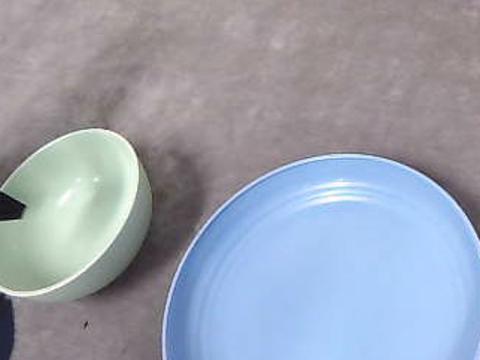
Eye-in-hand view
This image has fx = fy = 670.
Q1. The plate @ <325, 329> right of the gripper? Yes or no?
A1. Yes.

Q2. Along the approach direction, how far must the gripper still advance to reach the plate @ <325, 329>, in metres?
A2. 0.230 m.

